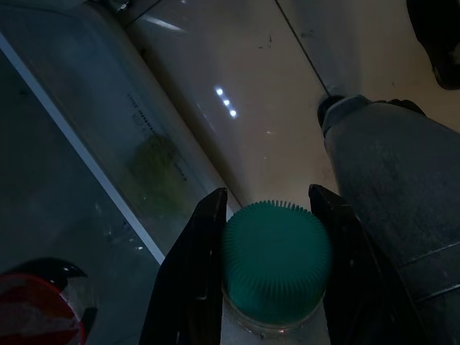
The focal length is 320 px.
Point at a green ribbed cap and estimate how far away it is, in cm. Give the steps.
Location: (275, 243)
Edge pixels: (277, 201), (277, 325)
Apparent span = 325 - 201 = 124 px
Real span ≈ 3.1 cm
Distance from the camera = focal length × real span / apparent span = 320 × 3.1 / 124 = 8.0 cm
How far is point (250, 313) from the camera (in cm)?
7.5
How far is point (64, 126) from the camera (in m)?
0.364
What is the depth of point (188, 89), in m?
0.639
